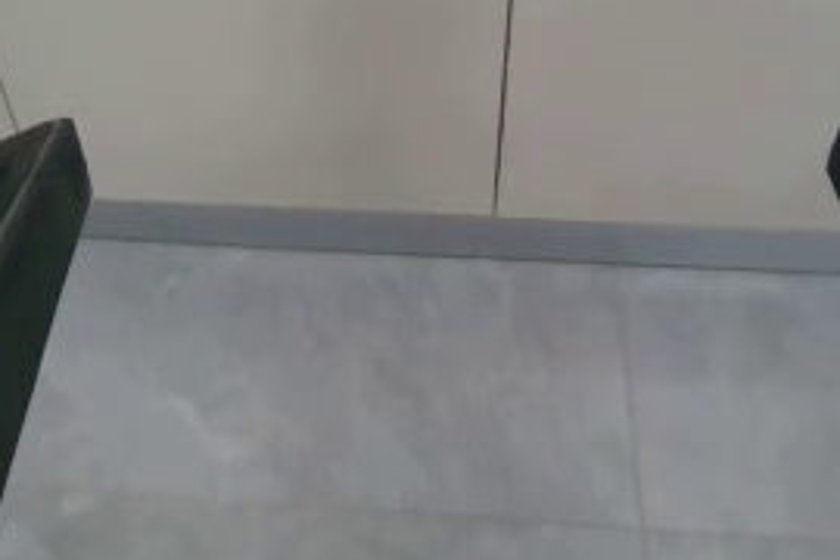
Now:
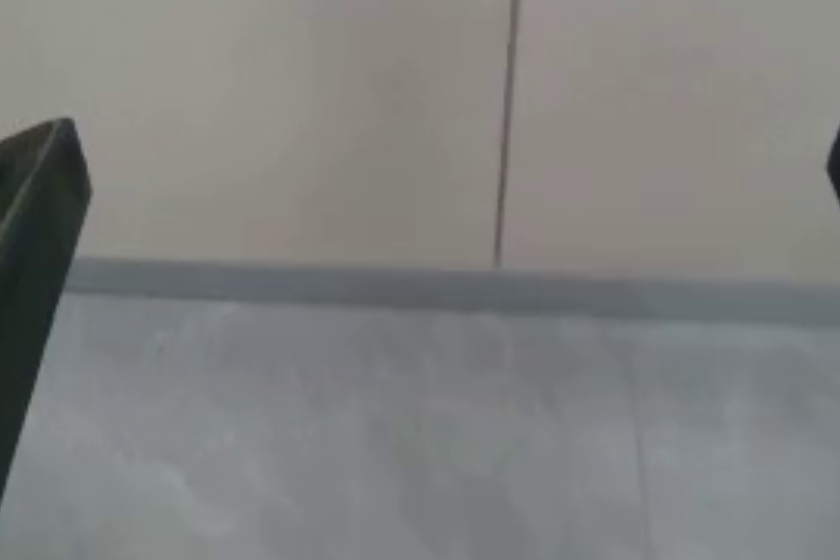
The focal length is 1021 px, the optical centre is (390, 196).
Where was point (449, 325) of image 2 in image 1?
[449, 272]
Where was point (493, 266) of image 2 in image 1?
[491, 211]
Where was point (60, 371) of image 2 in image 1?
[76, 311]
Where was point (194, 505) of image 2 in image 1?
[204, 434]
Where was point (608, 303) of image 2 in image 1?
[601, 253]
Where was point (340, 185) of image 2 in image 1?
[347, 128]
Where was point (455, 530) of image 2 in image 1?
[452, 459]
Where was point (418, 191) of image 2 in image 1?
[421, 135]
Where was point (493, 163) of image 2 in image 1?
[492, 107]
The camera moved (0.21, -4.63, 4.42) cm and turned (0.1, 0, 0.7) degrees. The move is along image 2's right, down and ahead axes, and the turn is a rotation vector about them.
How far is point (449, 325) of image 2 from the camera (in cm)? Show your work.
Match in image 1: (449, 272)
Lens distortion: small
Without the rotation = (449, 272) rotated by (-0.1, 0, -0.7) degrees = (450, 273)
Shift in y = 273 − 325 = -52 px
Pixels from centre = 273 − 196 = 77 px
Depth = (focal length × move down − pixels from centre × move ahead) ÷ shift = (1021 × (-4.63) − 77 × 4.42) ÷ (-52) = (-4727.23 − 340.34) ÷ (-52) = -5067.57 ÷ (-52) = 97.5 cm
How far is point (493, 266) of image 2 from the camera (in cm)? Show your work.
Match in image 1: (491, 211)
Lens distortion: small
Without the rotation = (491, 211) rotated by (-0.1, 0, -0.7) degrees = (491, 212)
Shift in y = 212 − 266 = -54 px
Pixels from centre = 212 − 196 = 16 px
Depth = (focal length × move down − pixels from centre × move ahead) ÷ shift = (1021 × (-4.63) − 16 × 4.42) ÷ (-54) = (-4727.23 − 70.72) ÷ (-54) = -4797.95 ÷ (-54) = 88.9 cm
